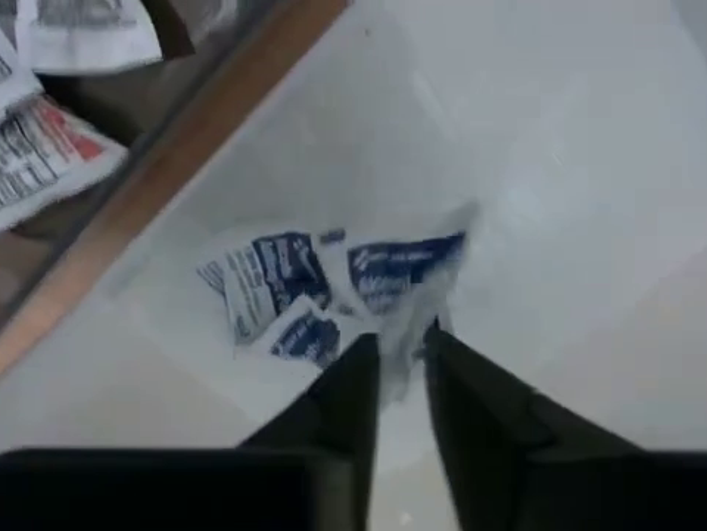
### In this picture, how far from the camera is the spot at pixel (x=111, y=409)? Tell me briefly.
Around 15.8 centimetres.

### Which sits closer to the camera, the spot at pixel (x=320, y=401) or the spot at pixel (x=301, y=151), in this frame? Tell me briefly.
The spot at pixel (x=320, y=401), I think.

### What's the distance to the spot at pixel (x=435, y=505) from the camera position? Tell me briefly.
Around 19.3 centimetres.

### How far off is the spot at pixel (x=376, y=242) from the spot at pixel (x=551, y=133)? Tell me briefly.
About 5.8 centimetres.

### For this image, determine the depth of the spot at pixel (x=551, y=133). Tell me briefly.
13.4 centimetres from the camera.

